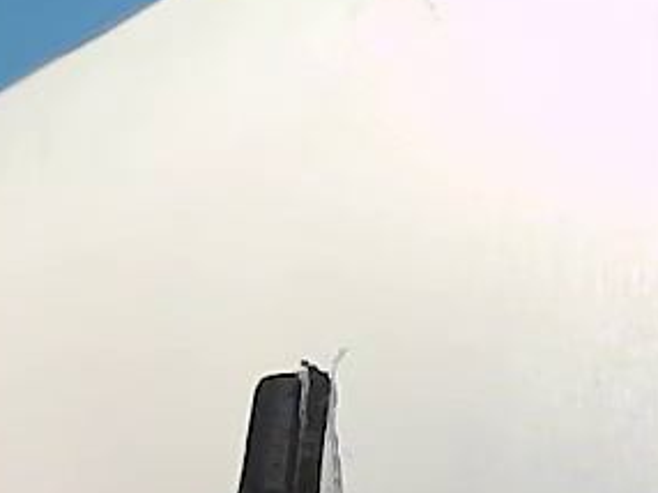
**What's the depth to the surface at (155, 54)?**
21.5 centimeters

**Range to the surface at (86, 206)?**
20.9 centimeters

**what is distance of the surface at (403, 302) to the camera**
20.3 centimeters

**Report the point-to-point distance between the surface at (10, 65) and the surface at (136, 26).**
1.9 centimeters

